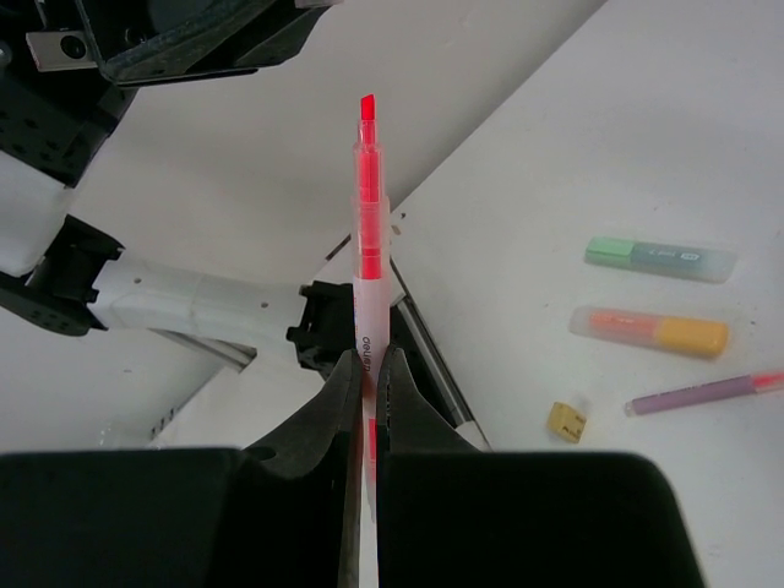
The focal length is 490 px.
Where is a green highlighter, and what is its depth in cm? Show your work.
Position in the image: (701, 263)
Endpoints: (658, 274), (662, 243)
Span in the image = √((662 - 658)² + (274 - 243)²) = 31 px
True span ≈ 2.5 cm
Depth = focal length · true span / span in the image = 490 · 2.5 / 31 = 39.5 cm
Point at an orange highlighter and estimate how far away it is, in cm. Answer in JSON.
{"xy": [701, 337], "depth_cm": 33.5}
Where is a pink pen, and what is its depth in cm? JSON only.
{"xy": [371, 205], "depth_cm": 12.2}
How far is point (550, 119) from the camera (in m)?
0.584
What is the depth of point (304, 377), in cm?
66.1
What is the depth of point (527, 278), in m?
0.487
